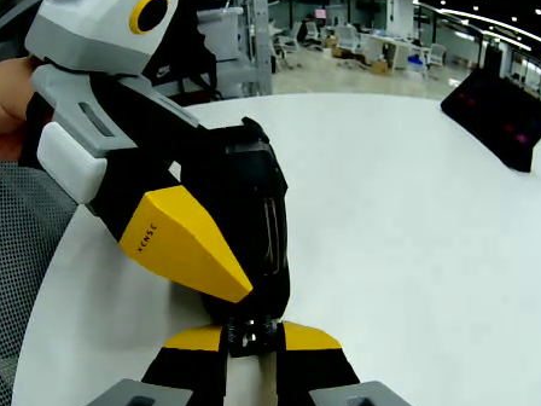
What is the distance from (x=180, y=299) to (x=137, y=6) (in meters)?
0.163

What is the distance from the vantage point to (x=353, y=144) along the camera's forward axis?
28.6cm

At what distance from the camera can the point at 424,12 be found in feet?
11.639

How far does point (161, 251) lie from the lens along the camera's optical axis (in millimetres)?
86

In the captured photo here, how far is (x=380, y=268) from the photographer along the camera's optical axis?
0.159m

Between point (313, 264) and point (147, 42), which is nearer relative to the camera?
point (147, 42)

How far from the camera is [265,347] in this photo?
0.116m

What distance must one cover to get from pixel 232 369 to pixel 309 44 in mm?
5491

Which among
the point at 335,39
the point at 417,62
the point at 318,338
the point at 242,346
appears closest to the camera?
the point at 318,338

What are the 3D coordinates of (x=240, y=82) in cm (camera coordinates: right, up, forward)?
(-10.3, 43.9, 85.7)

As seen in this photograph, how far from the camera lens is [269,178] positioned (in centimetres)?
11.5

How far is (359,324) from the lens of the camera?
0.427ft

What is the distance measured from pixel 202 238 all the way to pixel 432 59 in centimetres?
549.7

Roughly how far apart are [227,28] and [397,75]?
3.691 metres

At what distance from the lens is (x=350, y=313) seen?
0.136 metres

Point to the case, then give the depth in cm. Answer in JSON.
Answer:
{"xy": [246, 206], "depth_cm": 11.1}

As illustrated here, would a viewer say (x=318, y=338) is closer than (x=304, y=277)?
Yes

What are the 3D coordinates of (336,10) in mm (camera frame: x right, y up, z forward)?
(1603, 4377, 4493)
